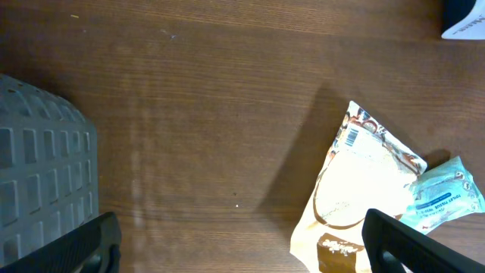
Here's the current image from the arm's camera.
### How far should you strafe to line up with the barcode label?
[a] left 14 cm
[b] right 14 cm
b

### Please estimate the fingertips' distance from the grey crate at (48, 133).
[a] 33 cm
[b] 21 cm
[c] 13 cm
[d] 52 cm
b

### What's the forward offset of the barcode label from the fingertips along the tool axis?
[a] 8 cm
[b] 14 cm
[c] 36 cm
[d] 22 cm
d

